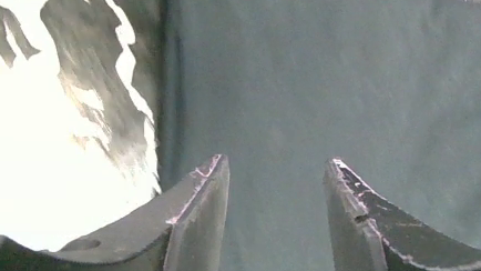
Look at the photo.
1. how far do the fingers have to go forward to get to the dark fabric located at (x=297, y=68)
About 9.4 centimetres.
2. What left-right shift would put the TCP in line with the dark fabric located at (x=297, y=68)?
Right by 1.0 centimetres.
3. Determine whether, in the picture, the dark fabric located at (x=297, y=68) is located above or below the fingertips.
Above.
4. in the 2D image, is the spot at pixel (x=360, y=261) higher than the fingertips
No.
